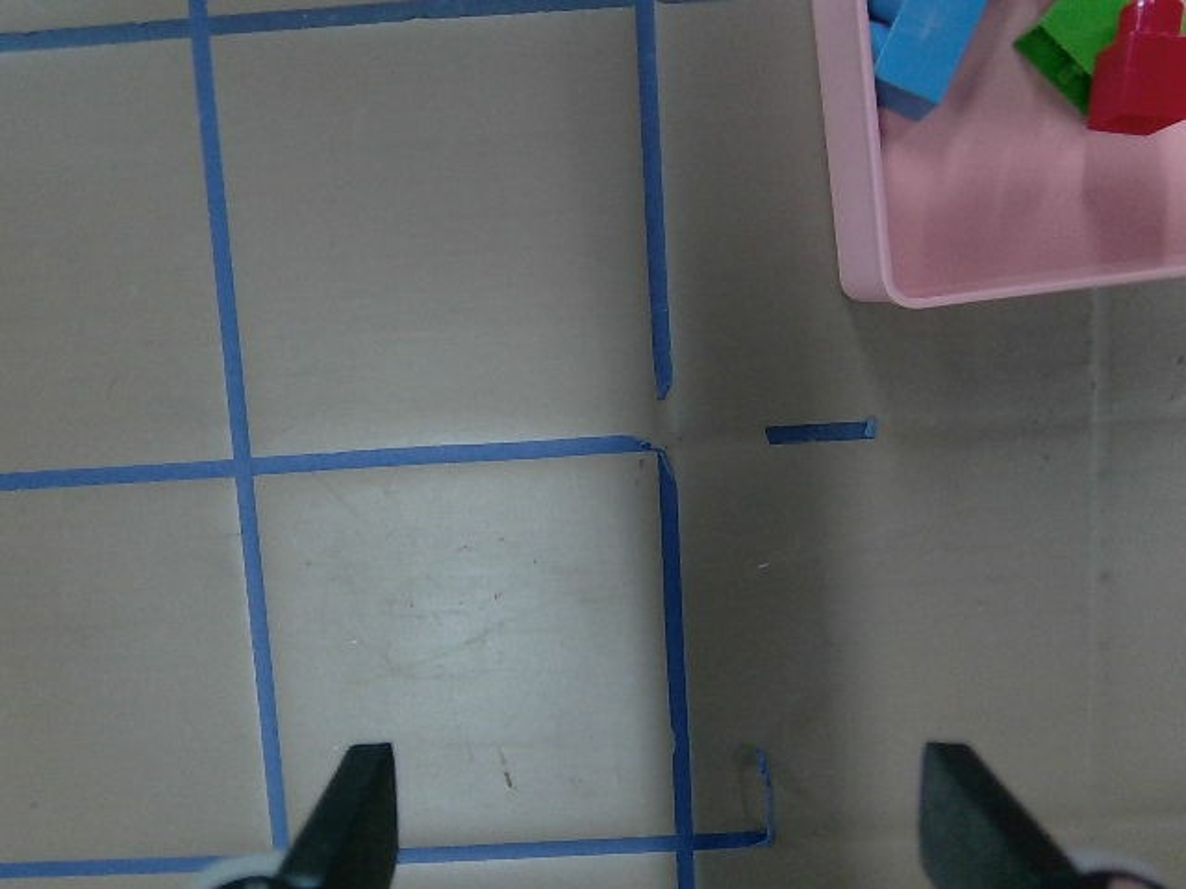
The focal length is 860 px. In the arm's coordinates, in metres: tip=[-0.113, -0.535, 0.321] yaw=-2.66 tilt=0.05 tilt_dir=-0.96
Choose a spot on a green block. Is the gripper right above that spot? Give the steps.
Green block: pixel (1064, 45)
Where the gripper would land: (628, 512)
Gap right in the image ≈ 0.218 m
Gap up in the image ≈ 0.235 m
Image right, in the arm's axes = (cos(yaw), sin(yaw)) = (cos(-2.66), sin(-2.66)) = (-0.886, -0.463)
Image up, in the arm's axes = (-sin(yaw), cos(yaw)) = (0.463, -0.886)
Move = gap right × image right + gap up × image up = 0.218 × (-0.886, -0.463) + 0.235 × (0.463, -0.886) = (-0.084, -0.309) m
Goal = tip + move = (-0.113, -0.535) + (-0.084, -0.309) = (-0.197, -0.844) m
Length of the move = √((-0.084)² + (-0.309)²) = 0.320 m
Lined up (within 0.02 m)? 0.320 ≥ 0.02, so no
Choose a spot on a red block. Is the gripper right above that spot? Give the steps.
Red block: pixel (1138, 87)
Where the gripper would land: (628, 512)
Gap right in the image ≈ 0.238 m
Gap up in the image ≈ 0.204 m
Image right, in the arm's axes = (cos(yaw), sin(yaw)) = (cos(-2.66), sin(-2.66)) = (-0.886, -0.463)
Image up, in the arm's axes = (-sin(yaw), cos(yaw)) = (0.463, -0.886)
Move = gap right × image right + gap up × image up = 0.238 × (-0.886, -0.463) + 0.204 × (0.463, -0.886) = (-0.116, -0.291) m
Goal = tip + move = (-0.113, -0.535) + (-0.116, -0.291) = (-0.229, -0.826) m
Length of the move = √((-0.116)² + (-0.291)²) = 0.313 m
Lined up (within 0.02 m)? 0.313 ≥ 0.02, so no
